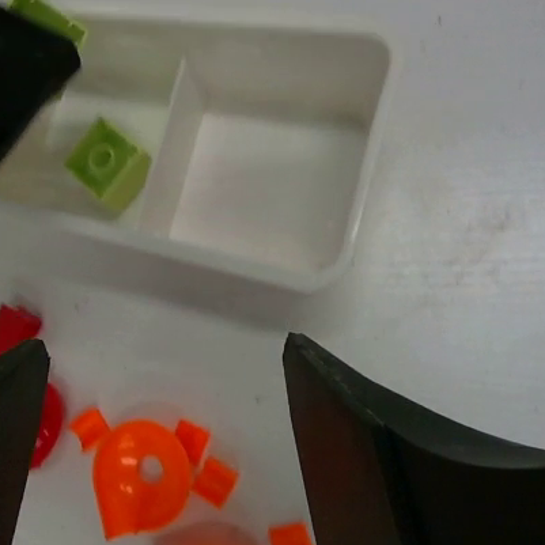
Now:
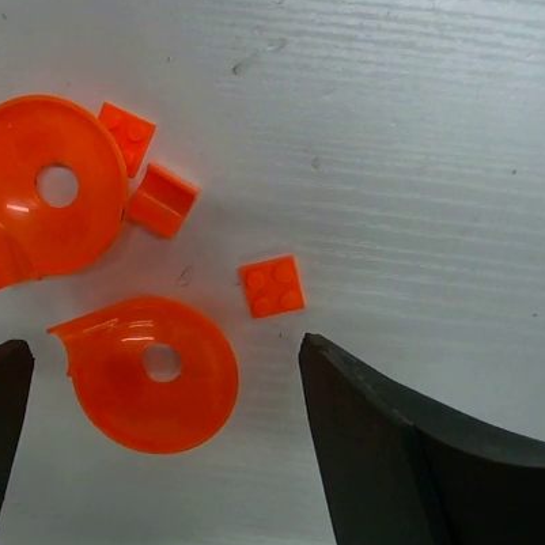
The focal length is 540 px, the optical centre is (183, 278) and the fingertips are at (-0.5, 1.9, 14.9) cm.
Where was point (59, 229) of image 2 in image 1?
[149, 499]
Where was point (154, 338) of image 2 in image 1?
out of view
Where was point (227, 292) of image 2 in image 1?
out of view
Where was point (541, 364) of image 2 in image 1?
out of view
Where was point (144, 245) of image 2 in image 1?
[204, 512]
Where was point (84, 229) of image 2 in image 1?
[164, 499]
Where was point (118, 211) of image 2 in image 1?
[186, 488]
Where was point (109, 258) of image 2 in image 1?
[182, 521]
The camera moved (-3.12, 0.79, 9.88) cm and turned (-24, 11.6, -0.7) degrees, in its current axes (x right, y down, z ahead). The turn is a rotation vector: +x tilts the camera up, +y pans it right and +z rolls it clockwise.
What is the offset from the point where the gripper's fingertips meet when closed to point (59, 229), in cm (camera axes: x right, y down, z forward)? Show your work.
In image 1: (149, 499)
Lens distortion: small, but there's too little parallax to triangulate reliably
Depth: about 15.1 cm
Right of the camera = (x - centre x) * depth / focal length = (59 - 183) * 15.1 / 540 = -3.5 cm
Down from the camera = (y - centre y) * depth / focal length = (229 - 278) * 15.1 / 540 = -1.4 cm
From the fingertips = (right, down, depth) - fingertips = (-3.5, -1.4, 15.1) - (-0.5, 1.9, 14.9) = (-3.0, -3.3, 0.2) cm
Would the fingertips close on that exact spot? no
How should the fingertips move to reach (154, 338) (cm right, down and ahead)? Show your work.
In image 1: out of view, so can't triangulate
Depth: about 16.3 cm
Right of the camera = (x - centre x) * depth / focal length = (154 - 183) * 16.3 / 540 = -0.9 cm
Down from the camera = (y - centre y) * depth / focal length = (338 - 278) * 16.3 / 540 = 1.8 cm
From the fingertips = (right, down, depth) - fingertips = (-0.9, 1.8, 16.3) - (-0.5, 1.9, 14.9) = (-0.4, -0.1, 1.4) cm
Would the fingertips close on that exact spot? maybe
